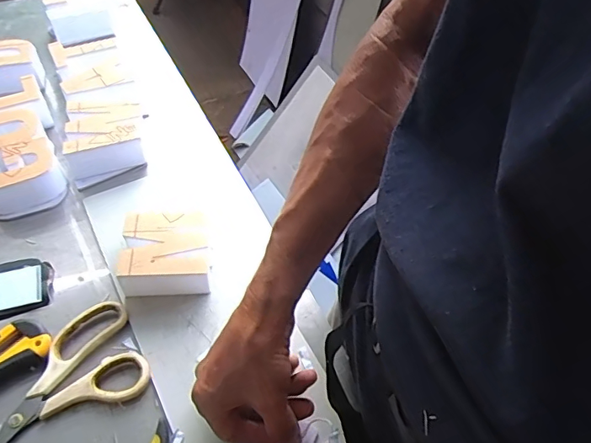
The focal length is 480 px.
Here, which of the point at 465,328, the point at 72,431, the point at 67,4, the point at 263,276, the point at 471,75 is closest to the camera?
the point at 465,328

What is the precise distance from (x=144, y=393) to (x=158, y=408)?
0.74 inches

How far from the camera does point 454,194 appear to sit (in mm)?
263

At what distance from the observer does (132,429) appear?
40.0 cm

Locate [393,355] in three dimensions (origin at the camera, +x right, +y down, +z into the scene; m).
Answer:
(0.057, 0.078, 0.278)

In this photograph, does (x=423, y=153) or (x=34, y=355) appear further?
(x=34, y=355)

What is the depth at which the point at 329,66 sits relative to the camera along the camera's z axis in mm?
1399

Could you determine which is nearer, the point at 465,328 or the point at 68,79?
the point at 465,328

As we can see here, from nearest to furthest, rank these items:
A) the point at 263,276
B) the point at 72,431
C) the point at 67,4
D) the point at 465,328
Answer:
the point at 465,328, the point at 263,276, the point at 72,431, the point at 67,4

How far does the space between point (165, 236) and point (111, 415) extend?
0.163 metres

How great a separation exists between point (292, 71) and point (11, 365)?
1490 mm

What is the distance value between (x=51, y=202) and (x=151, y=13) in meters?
1.848

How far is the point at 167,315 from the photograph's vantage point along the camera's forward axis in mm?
460

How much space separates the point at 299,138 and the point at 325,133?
1.144 metres

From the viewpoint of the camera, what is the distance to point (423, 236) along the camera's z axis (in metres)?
0.263

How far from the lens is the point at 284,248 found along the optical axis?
1.154 feet

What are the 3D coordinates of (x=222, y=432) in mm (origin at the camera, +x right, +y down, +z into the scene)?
(-57, 166, 375)

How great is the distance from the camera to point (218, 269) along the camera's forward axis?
1.630 ft

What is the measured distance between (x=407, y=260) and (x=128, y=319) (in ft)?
0.990

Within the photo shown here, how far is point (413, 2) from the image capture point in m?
0.330

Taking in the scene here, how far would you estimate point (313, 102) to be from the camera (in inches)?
57.60

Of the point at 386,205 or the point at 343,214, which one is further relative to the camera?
the point at 343,214

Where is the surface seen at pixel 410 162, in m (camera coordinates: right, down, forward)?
(0.070, -0.036, 0.292)
